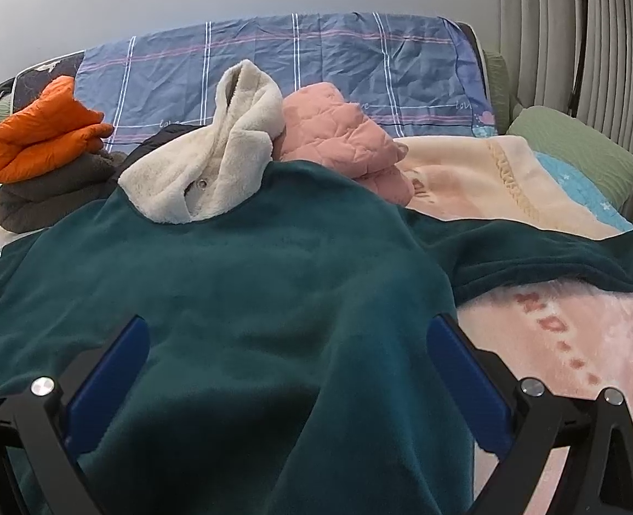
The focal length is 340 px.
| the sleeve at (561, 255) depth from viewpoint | 28.7 centimetres |
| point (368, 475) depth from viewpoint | 13.6 centimetres |
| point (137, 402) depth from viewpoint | 17.7 centimetres |
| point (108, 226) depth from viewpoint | 38.7 centimetres |
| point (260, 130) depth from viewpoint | 43.4 centimetres |
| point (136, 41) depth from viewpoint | 91.3 centimetres |
